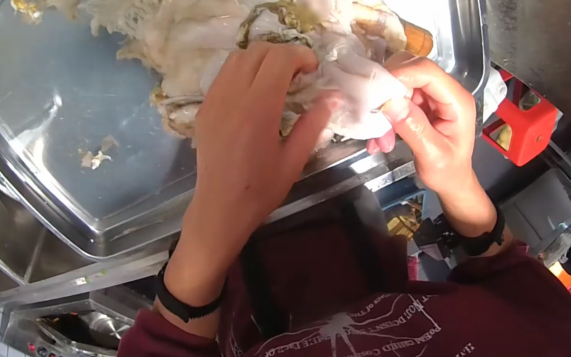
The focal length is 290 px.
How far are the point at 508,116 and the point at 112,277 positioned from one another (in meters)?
1.603

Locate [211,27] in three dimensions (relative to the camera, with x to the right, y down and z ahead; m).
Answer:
(-0.061, -0.119, 0.206)

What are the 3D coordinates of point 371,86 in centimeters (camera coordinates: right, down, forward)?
(5.0, -5.3, 15.9)

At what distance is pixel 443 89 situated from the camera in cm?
15.8

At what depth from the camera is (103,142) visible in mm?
274

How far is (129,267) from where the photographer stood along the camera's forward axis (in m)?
0.441

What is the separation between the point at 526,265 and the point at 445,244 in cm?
10.5

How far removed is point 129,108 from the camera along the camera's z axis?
0.254m

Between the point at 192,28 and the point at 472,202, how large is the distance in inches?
11.34

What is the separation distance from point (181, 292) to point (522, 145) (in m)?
1.521

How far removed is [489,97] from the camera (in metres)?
0.898

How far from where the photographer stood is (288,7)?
19.7cm

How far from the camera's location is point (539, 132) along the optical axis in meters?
1.034

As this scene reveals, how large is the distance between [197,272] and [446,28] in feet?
1.113

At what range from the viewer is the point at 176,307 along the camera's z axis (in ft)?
0.775

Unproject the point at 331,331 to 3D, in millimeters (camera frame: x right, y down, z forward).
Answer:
(43, 153, 259)

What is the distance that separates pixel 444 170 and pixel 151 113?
26.5cm

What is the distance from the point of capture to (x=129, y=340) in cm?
22.7
